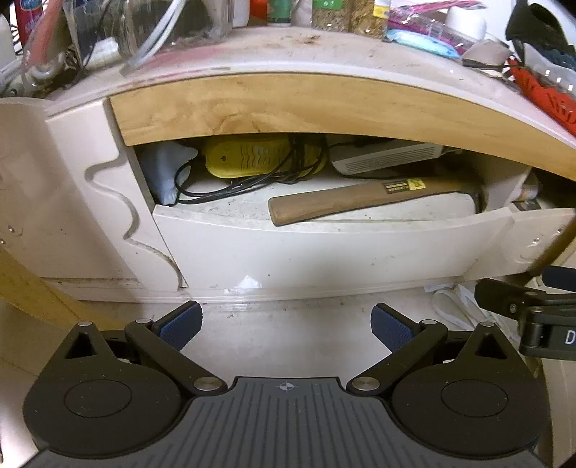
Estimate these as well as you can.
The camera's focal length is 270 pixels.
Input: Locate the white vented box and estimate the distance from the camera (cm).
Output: (x=385, y=158), 31 cm
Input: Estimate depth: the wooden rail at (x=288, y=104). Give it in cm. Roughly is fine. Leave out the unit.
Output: 17
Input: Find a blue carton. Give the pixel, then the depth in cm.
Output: blue carton not visible
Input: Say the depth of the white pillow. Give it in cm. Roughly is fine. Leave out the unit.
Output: no white pillow visible
